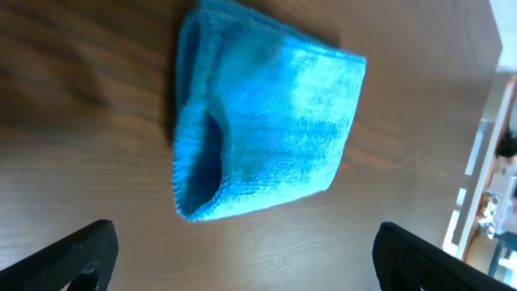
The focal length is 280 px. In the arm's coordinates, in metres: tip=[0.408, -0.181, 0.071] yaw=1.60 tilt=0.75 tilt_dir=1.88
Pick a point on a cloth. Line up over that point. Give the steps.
Cloth: at (270, 86)
Spot straight below the gripper: (173, 189)
Offset right in the image ≈ 0.052 m
Offset up in the image ≈ 0.044 m
Image right, in the arm's axes = (cos(yaw), sin(yaw)) = (cos(1.60), sin(1.60)) = (-0.029, 1.000)
Image up, in the arm's axes = (-sin(yaw), cos(yaw)) = (-1.000, -0.029)
Move = offset right × image right + offset up × image up = 0.052 × (-0.029, 1.000) + 0.044 × (-1.000, -0.029) = (-0.046, 0.051) m
New position = tip + move = (0.408, -0.181) + (-0.046, 0.051) = (0.362, -0.130) m
Length of the move = √((-0.046)² + 0.051²) = 0.069 m
Lined up before moving (within 0.02 m)? 0.069 ≥ 0.02, so no
